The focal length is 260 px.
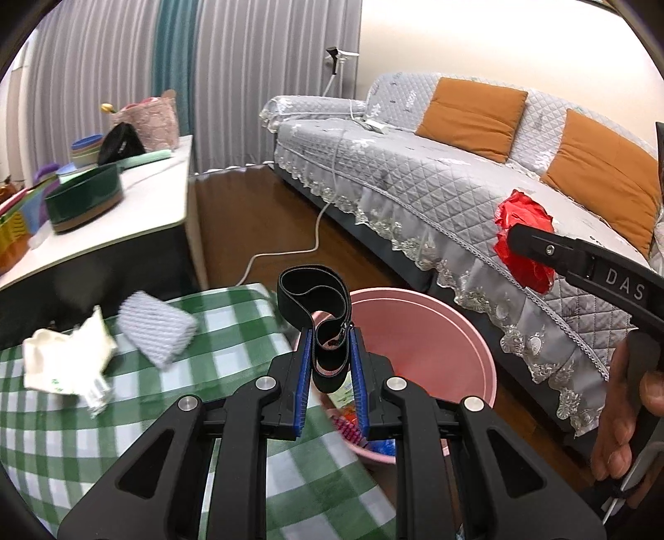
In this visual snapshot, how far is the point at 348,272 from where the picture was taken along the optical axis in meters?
0.846

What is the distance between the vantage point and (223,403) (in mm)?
68

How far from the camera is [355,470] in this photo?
0.145 metres

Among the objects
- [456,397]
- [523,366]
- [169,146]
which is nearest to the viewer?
[456,397]

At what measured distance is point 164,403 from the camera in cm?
16.6

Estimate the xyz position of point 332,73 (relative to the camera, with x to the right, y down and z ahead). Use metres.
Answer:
(0.002, -1.585, 1.603)

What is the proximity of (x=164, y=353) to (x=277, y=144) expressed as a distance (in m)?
1.514

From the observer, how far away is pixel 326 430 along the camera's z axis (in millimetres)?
171

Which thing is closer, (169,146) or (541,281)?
(541,281)

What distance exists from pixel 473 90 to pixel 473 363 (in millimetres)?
1186

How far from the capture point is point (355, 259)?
91.0 centimetres

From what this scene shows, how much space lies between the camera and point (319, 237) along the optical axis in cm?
102.8

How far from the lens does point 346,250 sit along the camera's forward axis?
959 millimetres

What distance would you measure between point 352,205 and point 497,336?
0.627 metres

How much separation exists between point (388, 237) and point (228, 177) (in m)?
1.475

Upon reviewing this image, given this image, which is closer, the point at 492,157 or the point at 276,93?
the point at 492,157

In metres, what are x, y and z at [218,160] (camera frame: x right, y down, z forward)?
(-0.914, -0.887, 1.772)

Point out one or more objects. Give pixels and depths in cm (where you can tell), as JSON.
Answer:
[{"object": "red bag", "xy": [524, 209], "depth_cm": 14.1}, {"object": "green checked table", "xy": [125, 436]}, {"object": "folded black elastic band", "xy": [312, 293]}, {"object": "pink bin", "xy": [452, 328], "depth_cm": 33.5}, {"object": "white cable", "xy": [294, 252]}]
